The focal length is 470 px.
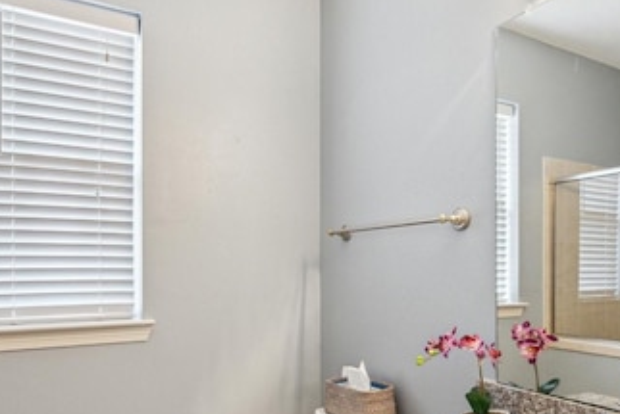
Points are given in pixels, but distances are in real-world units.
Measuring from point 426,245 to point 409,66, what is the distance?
2.01 feet

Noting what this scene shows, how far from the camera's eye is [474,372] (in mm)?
1340

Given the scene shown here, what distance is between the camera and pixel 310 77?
7.01 ft

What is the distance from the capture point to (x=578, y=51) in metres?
1.25

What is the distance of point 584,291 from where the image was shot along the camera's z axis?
115 centimetres

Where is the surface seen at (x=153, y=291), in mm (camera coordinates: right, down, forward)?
(-586, 320, 1647)

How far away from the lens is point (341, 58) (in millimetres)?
2025

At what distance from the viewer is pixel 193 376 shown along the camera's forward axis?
1.68 metres

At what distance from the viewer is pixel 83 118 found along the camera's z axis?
1.63 m

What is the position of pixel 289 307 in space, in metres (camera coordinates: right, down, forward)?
(-0.10, 0.44, 1.95)

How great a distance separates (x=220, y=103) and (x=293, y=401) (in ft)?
4.15

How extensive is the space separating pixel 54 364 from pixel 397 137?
55.5 inches

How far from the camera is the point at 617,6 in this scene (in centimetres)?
119

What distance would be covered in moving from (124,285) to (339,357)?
0.91m

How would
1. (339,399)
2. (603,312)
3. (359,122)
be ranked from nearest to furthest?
(603,312) → (339,399) → (359,122)

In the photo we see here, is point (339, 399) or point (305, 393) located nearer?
point (339, 399)

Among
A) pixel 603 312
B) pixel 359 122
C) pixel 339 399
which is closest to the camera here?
pixel 603 312

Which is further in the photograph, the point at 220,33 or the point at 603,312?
the point at 220,33

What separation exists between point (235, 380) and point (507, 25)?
4.83 ft

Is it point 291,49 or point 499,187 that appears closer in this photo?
point 499,187

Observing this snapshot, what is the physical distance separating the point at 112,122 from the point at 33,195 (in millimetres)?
382

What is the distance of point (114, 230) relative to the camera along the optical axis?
1.63 metres

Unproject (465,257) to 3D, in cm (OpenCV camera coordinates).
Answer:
(44, 16, 141)
